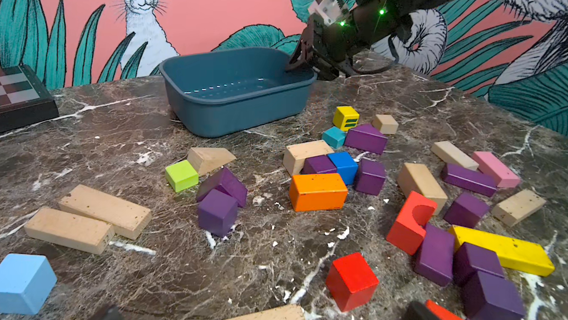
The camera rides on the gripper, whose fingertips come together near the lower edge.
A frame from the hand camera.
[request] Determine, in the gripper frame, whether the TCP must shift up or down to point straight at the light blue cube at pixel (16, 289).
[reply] Down.
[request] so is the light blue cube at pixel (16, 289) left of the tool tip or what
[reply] Yes.
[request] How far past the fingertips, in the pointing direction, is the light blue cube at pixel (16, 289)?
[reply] 7.9 centimeters.
